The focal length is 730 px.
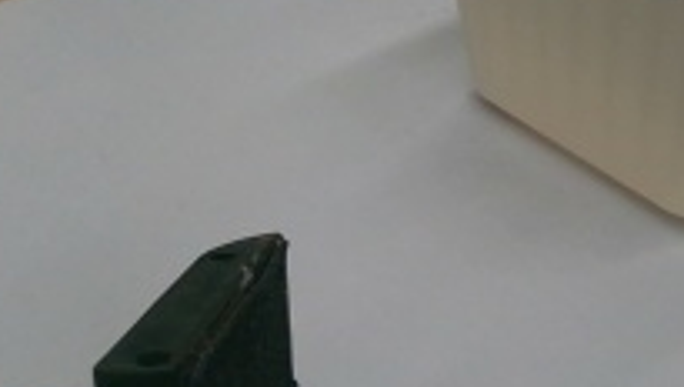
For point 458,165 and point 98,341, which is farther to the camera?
point 458,165

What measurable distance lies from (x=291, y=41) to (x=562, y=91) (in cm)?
15.5

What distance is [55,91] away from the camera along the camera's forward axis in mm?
357

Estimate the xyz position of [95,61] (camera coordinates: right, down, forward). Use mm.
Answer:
(-116, -63, 373)

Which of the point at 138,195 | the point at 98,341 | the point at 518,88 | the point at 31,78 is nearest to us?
the point at 98,341

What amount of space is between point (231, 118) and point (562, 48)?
14.6cm

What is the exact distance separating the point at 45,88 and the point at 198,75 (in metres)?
0.072

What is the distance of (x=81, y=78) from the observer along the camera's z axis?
1.189 feet

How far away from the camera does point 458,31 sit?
0.344m

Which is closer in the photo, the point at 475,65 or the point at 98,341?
the point at 98,341

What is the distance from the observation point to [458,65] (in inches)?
12.72

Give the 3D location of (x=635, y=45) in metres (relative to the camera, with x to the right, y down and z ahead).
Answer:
(0.086, -0.044, 0.205)

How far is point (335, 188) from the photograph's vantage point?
27.4cm

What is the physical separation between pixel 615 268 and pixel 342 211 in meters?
0.098

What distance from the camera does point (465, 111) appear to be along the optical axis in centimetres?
29.7

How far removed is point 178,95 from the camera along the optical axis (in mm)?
339

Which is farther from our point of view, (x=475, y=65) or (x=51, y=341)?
(x=475, y=65)

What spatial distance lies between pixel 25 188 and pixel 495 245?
0.617ft

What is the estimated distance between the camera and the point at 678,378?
0.189m

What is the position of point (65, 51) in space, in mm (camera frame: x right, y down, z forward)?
(-134, -69, 385)

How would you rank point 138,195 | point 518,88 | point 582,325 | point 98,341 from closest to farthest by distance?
point 582,325 → point 98,341 → point 518,88 → point 138,195

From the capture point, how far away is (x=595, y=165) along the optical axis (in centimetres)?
25.1

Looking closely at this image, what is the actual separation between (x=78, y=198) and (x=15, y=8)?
7.28 inches
